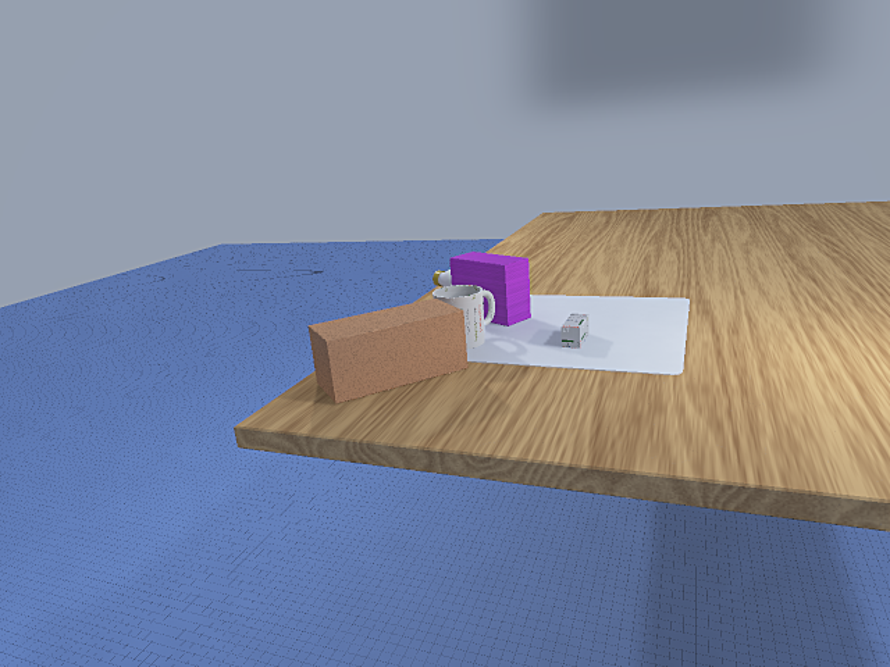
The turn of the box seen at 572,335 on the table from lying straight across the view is 66 degrees.
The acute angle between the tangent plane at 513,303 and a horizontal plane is 90 degrees.
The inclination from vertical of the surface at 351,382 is 0 degrees.
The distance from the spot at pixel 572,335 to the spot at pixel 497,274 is 16.8 centimeters.
